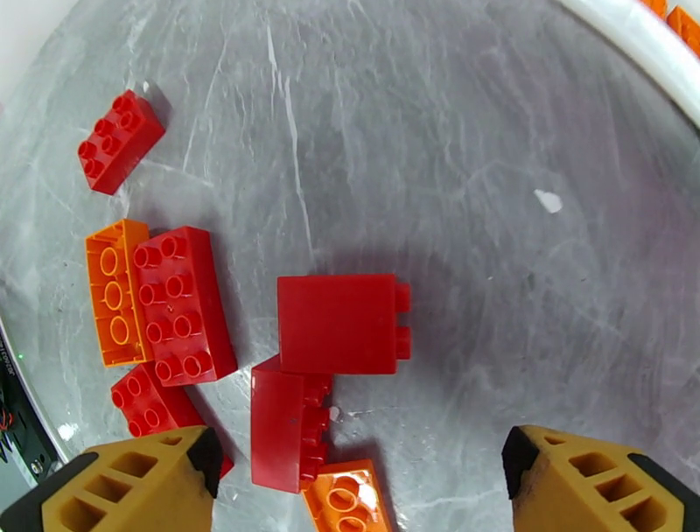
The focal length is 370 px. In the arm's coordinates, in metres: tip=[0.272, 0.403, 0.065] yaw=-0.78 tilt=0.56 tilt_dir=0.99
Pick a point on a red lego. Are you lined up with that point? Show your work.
Red lego: at (339, 327)
Going straight down, the gripper lands at: (379, 398)
Gap right in the image ≈ -0.010 m
Gap up in the image ≈ 0.033 m
Image right, in the arm's axes = (cos(yaw), sin(yaw)) = (cos(-0.78), sin(-0.78)) = (0.711, -0.703)
Image up, in the arm's axes = (-sin(yaw), cos(yaw)) = (0.703, 0.711)
Move = gap right · image right + gap up · image up = -0.010 · (0.711, -0.703) + 0.033 · (0.703, 0.711) = (0.016, 0.030) m
Target = tip + move = (0.272, 0.403) + (0.016, 0.030) = (0.288, 0.433) m
Length of the move = √(0.016² + 0.030²) = 0.034 m
Lined up (within 0.02 m)? 0.034 ≥ 0.02, so no
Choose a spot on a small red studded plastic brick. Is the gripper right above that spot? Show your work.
Small red studded plastic brick: at (288, 414)
Going straight down, the gripper lands at: (379, 398)
Gap right in the image ≈ -0.029 m
Gap up in the image ≈ 0.002 m
Image right, in the arm's axes = (cos(yaw), sin(yaw)) = (cos(-0.78), sin(-0.78)) = (0.711, -0.703)
Image up, in the arm's axes = (-sin(yaw), cos(yaw)) = (0.703, 0.711)
Move = gap right · image right + gap up · image up = -0.029 · (0.711, -0.703) + 0.002 · (0.703, 0.711) = (-0.019, 0.022) m
Target = tip + move = (0.272, 0.403) + (-0.019, 0.022) = (0.253, 0.425) m
Length of the move = √((-0.019)² + 0.022²) = 0.029 m
Lined up (within 0.02 m)? 0.029 ≥ 0.02, so no
